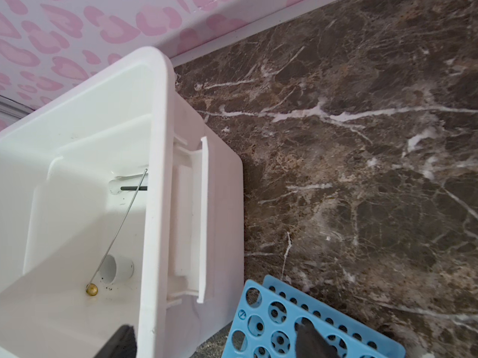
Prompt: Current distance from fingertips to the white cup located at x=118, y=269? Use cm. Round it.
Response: 31 centimeters

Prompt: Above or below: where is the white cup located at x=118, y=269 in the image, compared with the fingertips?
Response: Above

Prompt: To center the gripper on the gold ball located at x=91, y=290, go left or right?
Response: Left

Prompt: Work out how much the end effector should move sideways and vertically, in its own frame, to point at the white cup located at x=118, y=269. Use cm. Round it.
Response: Left 13 centimeters and down 17 centimeters

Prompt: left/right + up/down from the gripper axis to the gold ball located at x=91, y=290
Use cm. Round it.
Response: Left 20 centimeters and down 23 centimeters

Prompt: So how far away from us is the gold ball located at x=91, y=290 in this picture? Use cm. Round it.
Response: 41 centimeters

